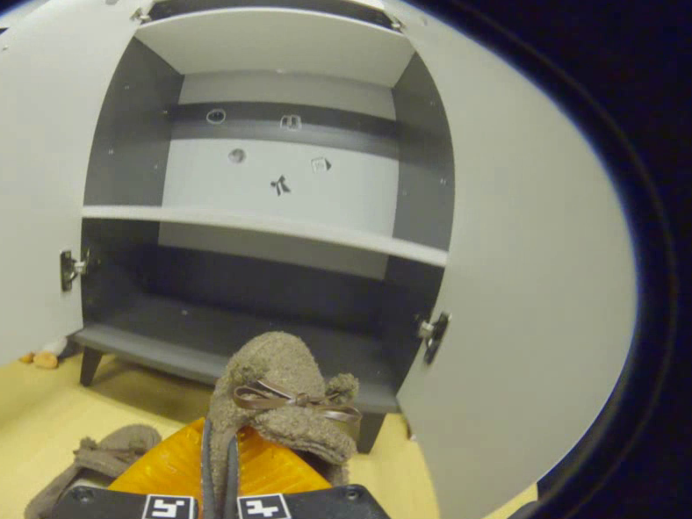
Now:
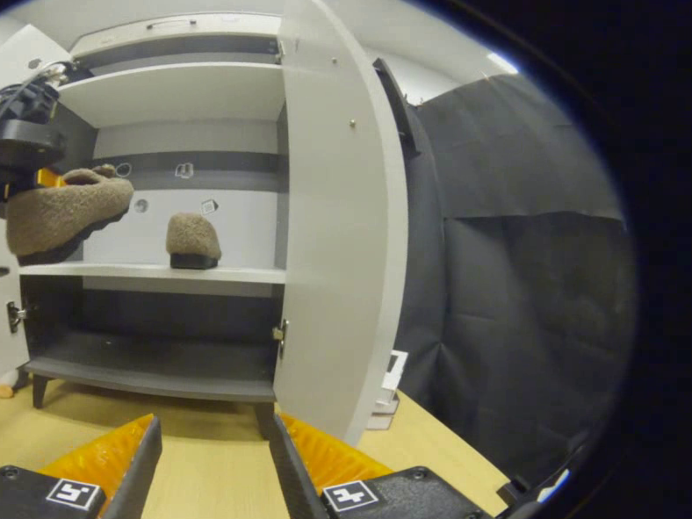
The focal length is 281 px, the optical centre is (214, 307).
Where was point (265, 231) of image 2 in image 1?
[384, 198]
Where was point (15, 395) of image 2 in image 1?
[59, 366]
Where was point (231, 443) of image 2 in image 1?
hidden
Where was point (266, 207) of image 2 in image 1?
[385, 174]
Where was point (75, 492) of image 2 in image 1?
on the gripper
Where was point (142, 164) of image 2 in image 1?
[239, 112]
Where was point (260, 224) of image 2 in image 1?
[378, 190]
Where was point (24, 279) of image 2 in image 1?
[87, 223]
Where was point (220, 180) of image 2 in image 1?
[334, 138]
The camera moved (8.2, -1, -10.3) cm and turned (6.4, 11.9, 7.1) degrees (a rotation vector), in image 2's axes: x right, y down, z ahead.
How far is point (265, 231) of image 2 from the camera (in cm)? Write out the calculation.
Same point in image 1: (384, 198)
Lens distortion: too large to triangulate
Depth ≈ 62.5 cm
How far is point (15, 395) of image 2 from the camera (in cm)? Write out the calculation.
Same point in image 1: (59, 366)
Lens distortion: too large to triangulate
Depth ≈ 47.7 cm
